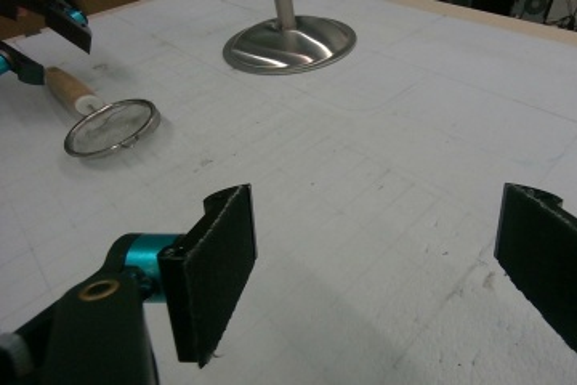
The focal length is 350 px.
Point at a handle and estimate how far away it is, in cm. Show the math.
Position in the image: (74, 93)
Opposite edges: (63, 103), (79, 81)
Size in the image = sqrt((79 - 63)^2 + (103 - 81)^2) = 27 px
Physical size: about 2.4 cm
Depth = focal length * physical size / size in the image = 350 * 2.4 / 27 = 31.1 cm
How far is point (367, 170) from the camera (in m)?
0.235
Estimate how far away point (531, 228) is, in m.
0.089
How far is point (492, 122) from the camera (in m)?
0.263
